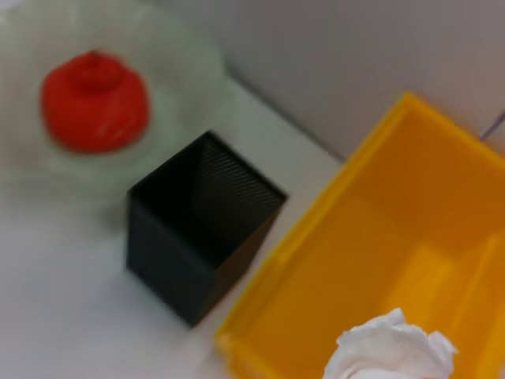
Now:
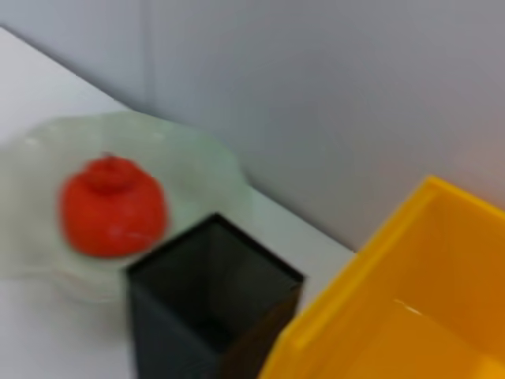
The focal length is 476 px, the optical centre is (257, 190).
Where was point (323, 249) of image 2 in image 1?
[294, 147]
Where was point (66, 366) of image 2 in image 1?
[69, 253]
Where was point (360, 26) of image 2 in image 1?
out of view
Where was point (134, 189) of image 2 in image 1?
[119, 88]
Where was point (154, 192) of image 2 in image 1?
[137, 90]
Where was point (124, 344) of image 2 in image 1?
[118, 234]
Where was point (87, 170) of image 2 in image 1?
[70, 68]
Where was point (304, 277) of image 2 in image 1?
[287, 196]
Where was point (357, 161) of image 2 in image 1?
[337, 69]
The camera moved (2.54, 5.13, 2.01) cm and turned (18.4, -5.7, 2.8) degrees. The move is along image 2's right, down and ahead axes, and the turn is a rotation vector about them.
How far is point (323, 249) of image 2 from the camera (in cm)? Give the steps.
In image 1: (294, 147)
Lens distortion: small
With the camera's turn undone = (294, 147) rotated by (-18.4, 5.7, -2.8) degrees = (346, 299)
Shift in y = 299 - 249 = 50 px
Pixels from centre = 299 - 190 = 109 px
Depth = (focal length × move down - pixels from centre × move ahead) / shift = (476 × 5.13 - 109 × 2.01) / 50 = (2441.88 - 219.09) / 50 = 2222.79 / 50 = 44.5 cm
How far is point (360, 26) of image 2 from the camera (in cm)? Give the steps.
In image 1: out of view, so can't triangulate
Estimated depth ≈ 35.3 cm
